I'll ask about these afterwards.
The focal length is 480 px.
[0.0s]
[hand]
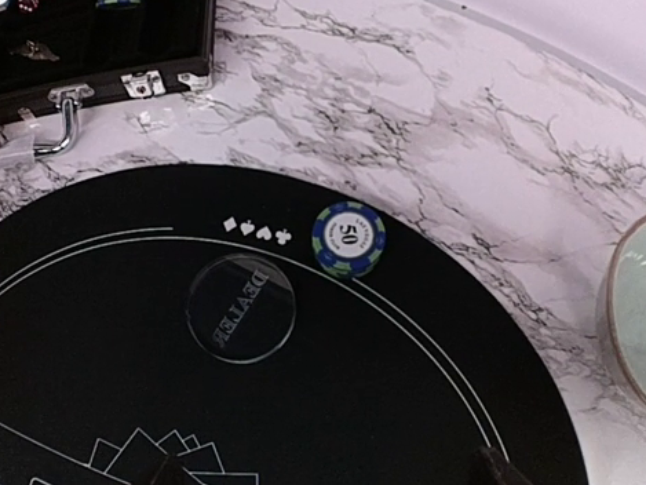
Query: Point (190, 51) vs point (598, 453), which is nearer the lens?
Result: Point (598, 453)
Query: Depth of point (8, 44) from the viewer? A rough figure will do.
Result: Roughly 33 centimeters
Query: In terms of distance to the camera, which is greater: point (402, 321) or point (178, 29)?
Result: Point (178, 29)
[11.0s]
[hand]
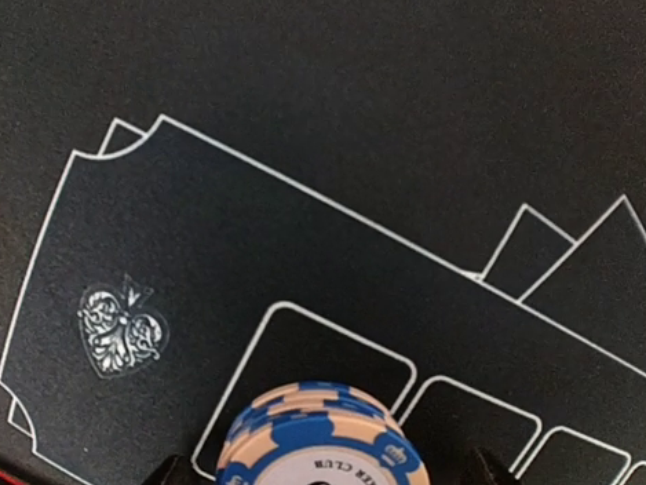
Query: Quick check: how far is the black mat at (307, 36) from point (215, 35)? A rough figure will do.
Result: Roughly 2 centimeters
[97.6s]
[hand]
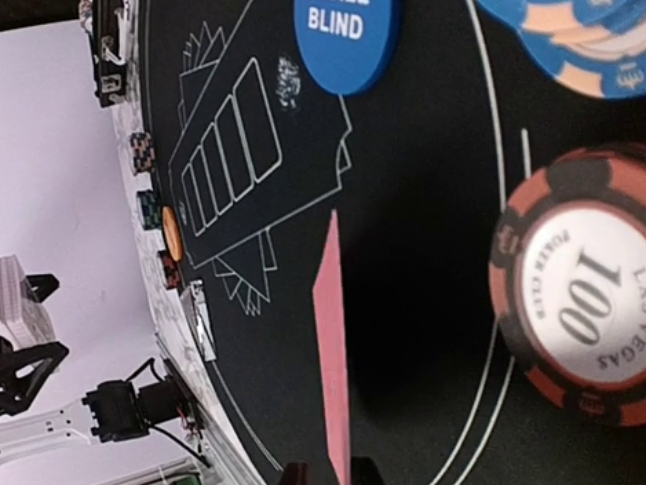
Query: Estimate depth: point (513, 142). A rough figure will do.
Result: Roughly 9 centimeters
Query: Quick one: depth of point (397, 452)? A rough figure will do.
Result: Roughly 15 centimeters
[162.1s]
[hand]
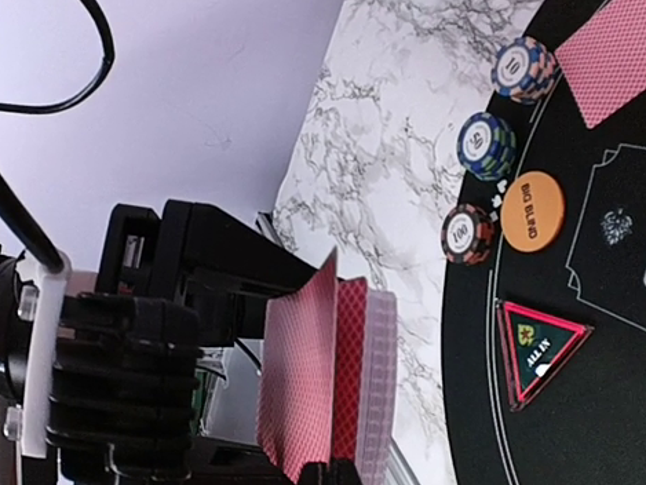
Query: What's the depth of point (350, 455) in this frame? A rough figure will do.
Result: Roughly 12 centimeters
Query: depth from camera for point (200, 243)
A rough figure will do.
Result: Roughly 15 centimeters
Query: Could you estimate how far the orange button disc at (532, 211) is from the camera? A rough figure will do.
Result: Roughly 27 centimeters
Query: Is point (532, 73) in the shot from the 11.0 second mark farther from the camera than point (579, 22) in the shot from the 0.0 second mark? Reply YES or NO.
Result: NO
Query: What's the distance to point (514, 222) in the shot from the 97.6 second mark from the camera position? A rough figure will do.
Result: Roughly 7 centimeters
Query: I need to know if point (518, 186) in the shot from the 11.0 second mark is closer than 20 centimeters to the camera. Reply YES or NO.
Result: YES
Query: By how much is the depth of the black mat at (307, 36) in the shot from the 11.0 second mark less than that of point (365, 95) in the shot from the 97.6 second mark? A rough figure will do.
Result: 4 centimeters
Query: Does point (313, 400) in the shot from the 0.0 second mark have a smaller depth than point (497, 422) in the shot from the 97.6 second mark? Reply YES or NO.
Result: NO
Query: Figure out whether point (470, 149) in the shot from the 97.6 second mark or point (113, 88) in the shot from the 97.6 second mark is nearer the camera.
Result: Point (470, 149) in the shot from the 97.6 second mark
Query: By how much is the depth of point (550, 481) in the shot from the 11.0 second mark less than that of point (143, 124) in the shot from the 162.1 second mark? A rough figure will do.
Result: 54 centimeters
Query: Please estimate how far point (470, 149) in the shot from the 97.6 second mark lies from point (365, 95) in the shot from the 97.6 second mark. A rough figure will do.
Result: Roughly 4 centimeters
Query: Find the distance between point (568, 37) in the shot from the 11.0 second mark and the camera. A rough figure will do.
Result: Roughly 8 centimeters
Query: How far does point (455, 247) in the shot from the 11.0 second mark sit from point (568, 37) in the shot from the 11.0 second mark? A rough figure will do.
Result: Roughly 5 centimeters
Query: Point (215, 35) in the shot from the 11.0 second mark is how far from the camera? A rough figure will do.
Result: Roughly 8 centimeters
